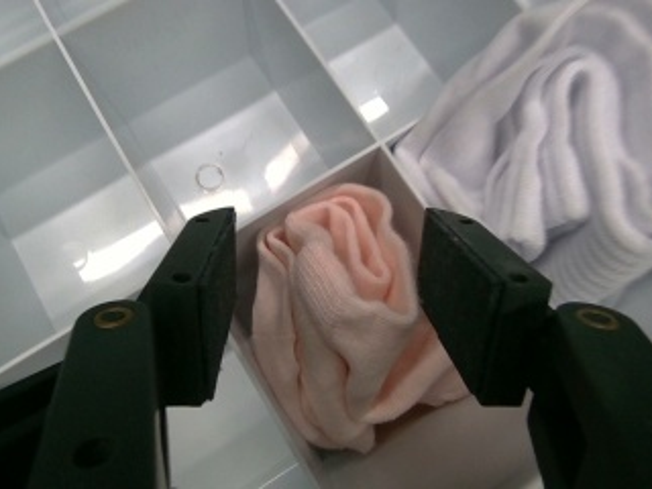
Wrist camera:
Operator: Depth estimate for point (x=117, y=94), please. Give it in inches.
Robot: 6.2
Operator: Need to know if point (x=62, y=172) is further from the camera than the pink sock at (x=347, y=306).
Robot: yes
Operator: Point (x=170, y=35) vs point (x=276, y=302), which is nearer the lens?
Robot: point (x=276, y=302)
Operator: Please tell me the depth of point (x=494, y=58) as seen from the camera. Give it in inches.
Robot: 4.3
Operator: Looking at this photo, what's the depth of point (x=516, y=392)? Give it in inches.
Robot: 2.9
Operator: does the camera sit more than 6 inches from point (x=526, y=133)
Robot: no
